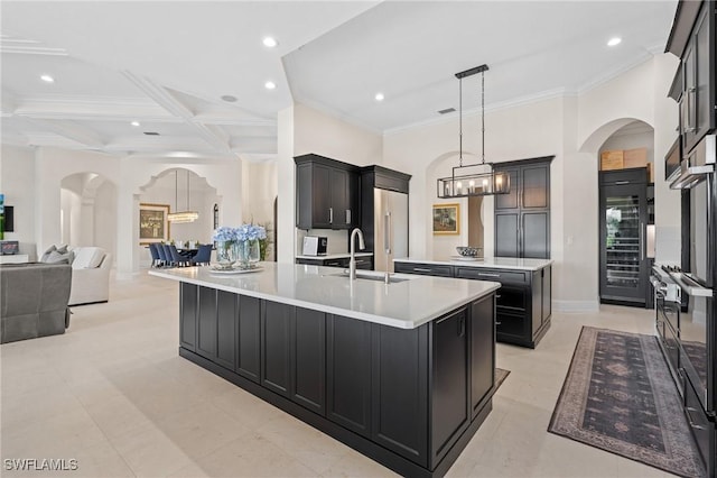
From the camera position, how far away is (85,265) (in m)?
5.91

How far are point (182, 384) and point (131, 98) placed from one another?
485 centimetres

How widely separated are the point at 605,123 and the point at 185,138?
799cm

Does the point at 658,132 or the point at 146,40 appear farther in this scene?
the point at 658,132

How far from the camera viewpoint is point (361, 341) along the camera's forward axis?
6.26ft

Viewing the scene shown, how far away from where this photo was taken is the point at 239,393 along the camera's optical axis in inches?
104

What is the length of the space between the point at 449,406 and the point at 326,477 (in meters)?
0.72

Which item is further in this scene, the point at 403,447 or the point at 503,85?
the point at 503,85

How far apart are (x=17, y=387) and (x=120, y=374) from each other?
26.9 inches

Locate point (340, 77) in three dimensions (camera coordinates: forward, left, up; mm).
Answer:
(4844, 262, 2276)

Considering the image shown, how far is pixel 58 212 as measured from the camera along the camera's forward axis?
7.71m

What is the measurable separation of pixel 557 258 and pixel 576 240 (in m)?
0.39

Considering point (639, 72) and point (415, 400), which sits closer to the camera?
point (415, 400)

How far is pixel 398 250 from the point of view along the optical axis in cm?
680

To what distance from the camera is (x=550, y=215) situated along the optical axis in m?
5.40

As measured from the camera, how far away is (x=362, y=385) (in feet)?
6.24

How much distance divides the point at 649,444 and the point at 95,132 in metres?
9.66

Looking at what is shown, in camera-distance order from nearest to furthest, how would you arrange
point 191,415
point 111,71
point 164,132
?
1. point 191,415
2. point 111,71
3. point 164,132

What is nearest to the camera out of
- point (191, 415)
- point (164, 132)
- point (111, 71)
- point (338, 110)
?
point (191, 415)

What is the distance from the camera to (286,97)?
16.1 feet

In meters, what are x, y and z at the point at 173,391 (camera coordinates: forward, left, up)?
(2.70, 1.46, -1.20)

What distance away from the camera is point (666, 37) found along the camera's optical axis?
3910mm

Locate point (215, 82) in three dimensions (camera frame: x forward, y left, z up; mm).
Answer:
(4289, 1790, 1959)
